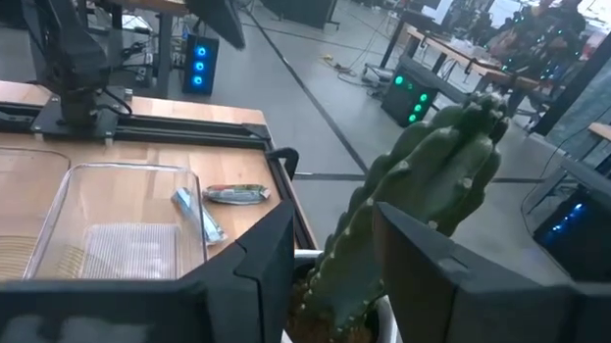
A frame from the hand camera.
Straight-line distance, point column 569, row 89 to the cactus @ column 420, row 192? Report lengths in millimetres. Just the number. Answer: 5203
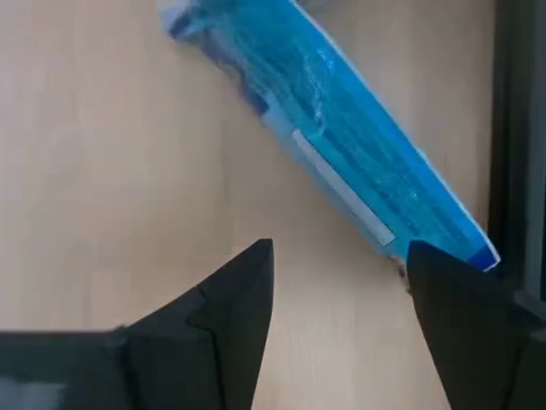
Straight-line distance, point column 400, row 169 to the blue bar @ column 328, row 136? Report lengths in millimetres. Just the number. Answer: 24
